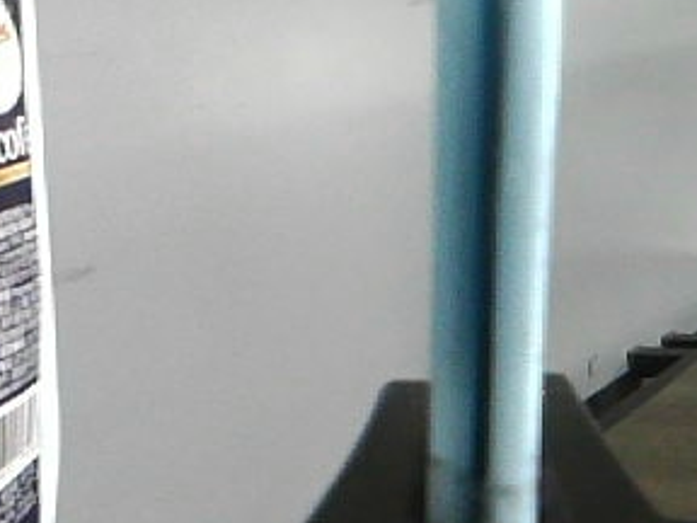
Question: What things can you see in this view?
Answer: Light blue vertical bars, printed packaging, a pale grey surface, dark gripper parts

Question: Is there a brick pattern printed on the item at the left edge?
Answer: Yes, the item at the left edge has a grey brick pattern on it.

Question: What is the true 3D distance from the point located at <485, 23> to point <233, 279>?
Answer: Straight line: 1.27 m.

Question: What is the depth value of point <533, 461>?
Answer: That's 0.10 m.

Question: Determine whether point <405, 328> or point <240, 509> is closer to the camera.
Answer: The nearer one is point <240, 509>.

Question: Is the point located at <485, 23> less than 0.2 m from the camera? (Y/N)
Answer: Y

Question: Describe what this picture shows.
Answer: A close-up view of shiny light blue upright bars in front of a plain pale grey surface, with part of a printed package at the left edge and dark shapes at the bottom.

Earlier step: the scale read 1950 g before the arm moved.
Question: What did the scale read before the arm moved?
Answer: 1950 g

